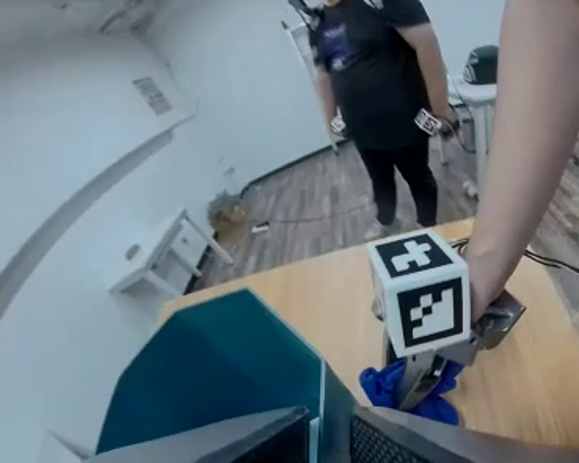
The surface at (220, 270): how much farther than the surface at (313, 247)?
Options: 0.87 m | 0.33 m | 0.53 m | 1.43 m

0.53 m

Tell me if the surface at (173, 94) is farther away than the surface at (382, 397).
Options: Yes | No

Yes

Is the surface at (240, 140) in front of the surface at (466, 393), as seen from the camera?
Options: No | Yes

No

